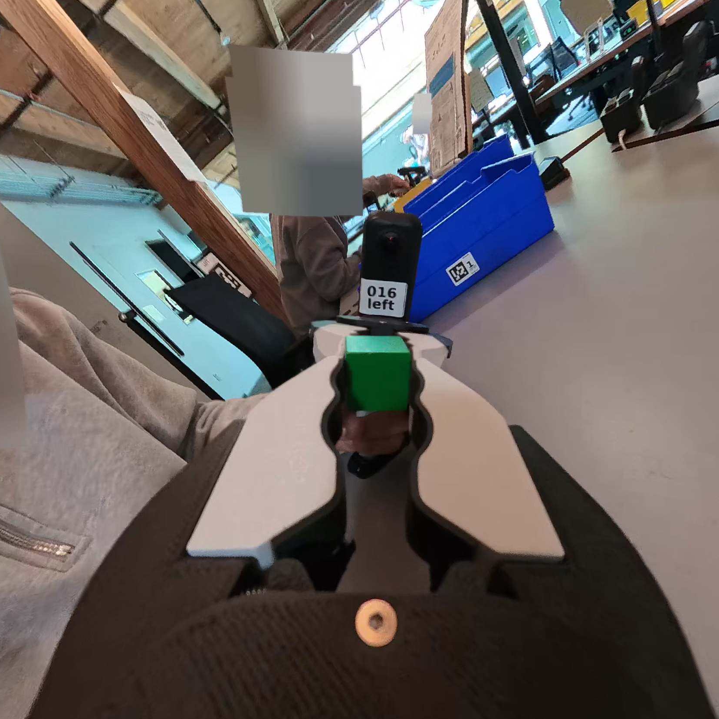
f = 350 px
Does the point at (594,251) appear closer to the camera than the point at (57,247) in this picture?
Yes.
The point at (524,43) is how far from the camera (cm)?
Around 474.8 centimetres.
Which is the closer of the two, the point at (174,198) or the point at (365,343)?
The point at (365,343).
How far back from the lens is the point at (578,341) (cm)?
Around 27.1 centimetres.
